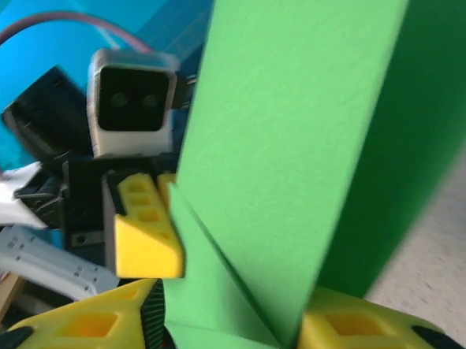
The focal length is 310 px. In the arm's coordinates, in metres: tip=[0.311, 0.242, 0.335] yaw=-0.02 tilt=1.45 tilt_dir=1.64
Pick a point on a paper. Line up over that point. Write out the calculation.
Paper: at (292, 129)
Spot straight below the gripper: (229, 301)
Gap right in the image ≈ 0.045 m
Gap up in the image ≈ 0.008 m
Image right, in the arm's axes = (cos(yaw), sin(yaw)) = (cos(-0.02), sin(-0.02)) = (1.000, -0.020)
Image up, in the arm's axes = (-sin(yaw), cos(yaw)) = (0.020, 1.000)
Move = gap right × image right + gap up × image up = 0.045 × (1.000, -0.020) + 0.008 × (0.020, 1.000) = (0.045, 0.007) m
Goal = tip + move = (0.311, 0.242) + (0.045, 0.007) = (0.356, 0.249) m
Length of the move = √(0.045² + 0.007²) = 0.046 m
Lined up before moving (within 0.02 m)? 0.046 ≥ 0.02, so no
